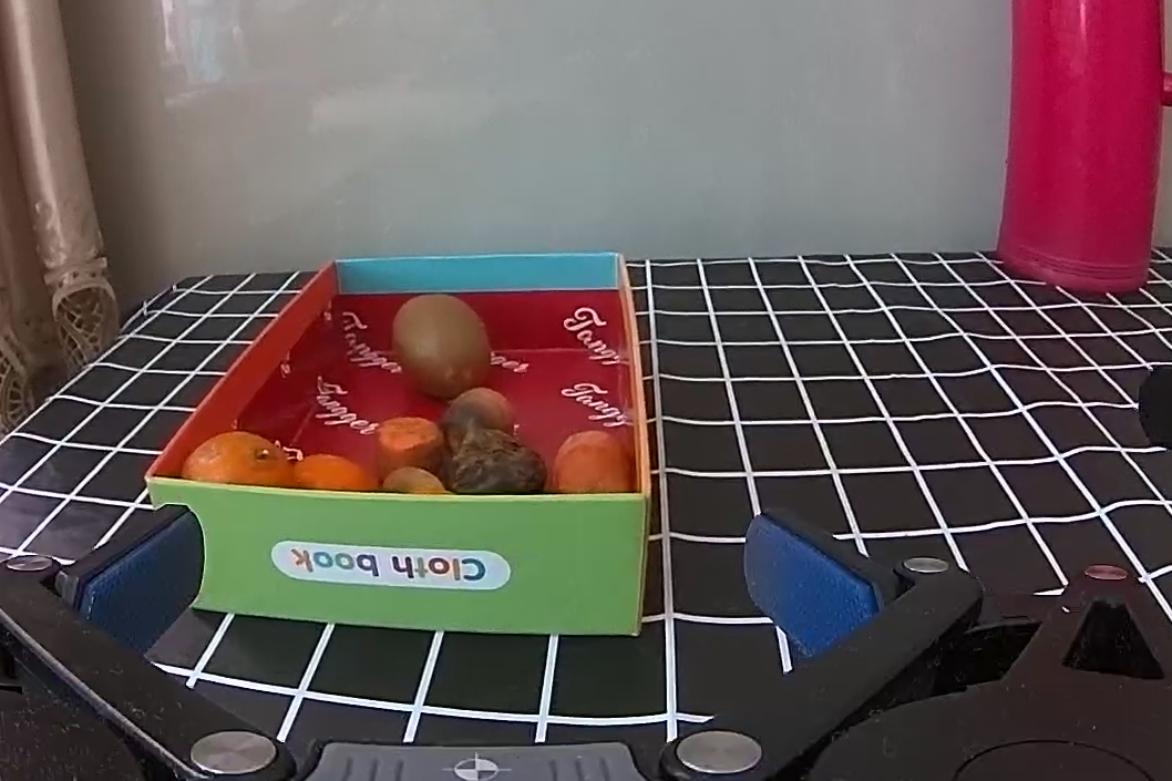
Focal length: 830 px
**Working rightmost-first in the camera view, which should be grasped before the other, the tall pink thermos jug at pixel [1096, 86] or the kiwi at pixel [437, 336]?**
The tall pink thermos jug

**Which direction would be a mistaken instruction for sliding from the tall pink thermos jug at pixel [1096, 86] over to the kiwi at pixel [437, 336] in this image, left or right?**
Right

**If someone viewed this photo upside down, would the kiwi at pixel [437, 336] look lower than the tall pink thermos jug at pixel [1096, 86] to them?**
No

